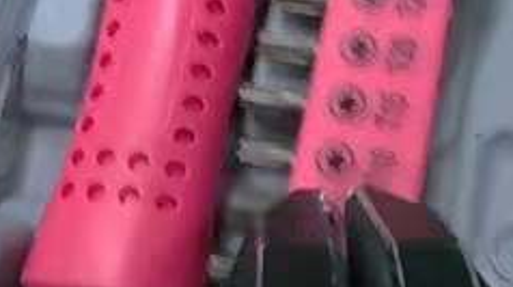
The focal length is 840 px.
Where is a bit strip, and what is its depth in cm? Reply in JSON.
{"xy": [367, 74], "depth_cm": 10.8}
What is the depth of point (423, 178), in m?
0.106
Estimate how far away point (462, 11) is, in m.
0.116
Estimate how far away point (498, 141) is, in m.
0.112
